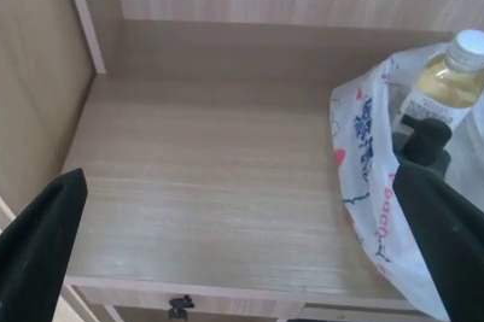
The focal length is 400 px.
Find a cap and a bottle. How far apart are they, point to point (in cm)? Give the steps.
Cap: pixel (473, 46), depth ≈ 36.0 cm
Bottle: pixel (447, 92), depth ≈ 38.7 cm
Difference across the image ≈ 3.5 cm
Depth difference = 38.7 - 36.0 = 2.7 cm
Straight-line distance = √(difference across the image² + depth difference²) = √(3.5² + 2.7²) = 4.4 cm
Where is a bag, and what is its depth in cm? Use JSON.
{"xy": [366, 99], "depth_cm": 46.5}
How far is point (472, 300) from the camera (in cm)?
9.2
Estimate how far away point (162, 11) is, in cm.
65.2
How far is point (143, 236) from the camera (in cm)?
44.9
